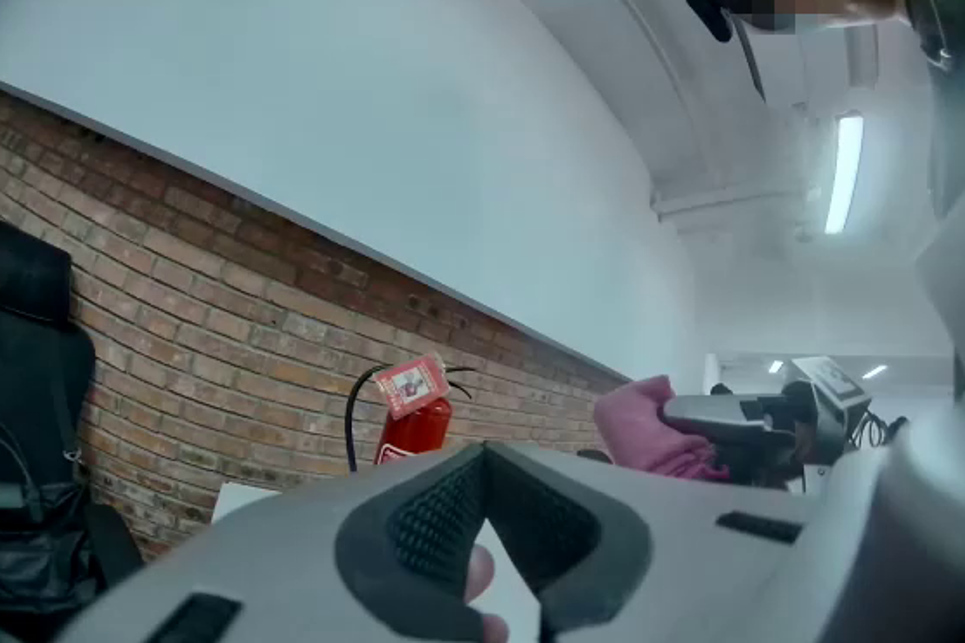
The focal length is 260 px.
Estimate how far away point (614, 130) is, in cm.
143.5
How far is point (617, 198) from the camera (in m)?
1.373
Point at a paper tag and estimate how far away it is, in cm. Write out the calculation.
Pixel: (411, 383)
Opposite edges: (384, 397), (442, 368)
Apparent size = sqrt((442 - 384)^2 + (397 - 368)^2) = 65 px
True size: about 12.8 cm
Depth = focal length * true size / apparent size = 260 * 12.8 / 65 = 51.2 cm
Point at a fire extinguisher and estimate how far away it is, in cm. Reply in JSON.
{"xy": [416, 434], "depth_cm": 46.8}
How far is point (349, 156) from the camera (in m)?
0.525
